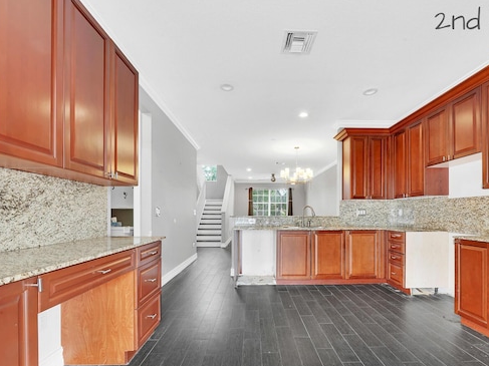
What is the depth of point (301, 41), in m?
2.59
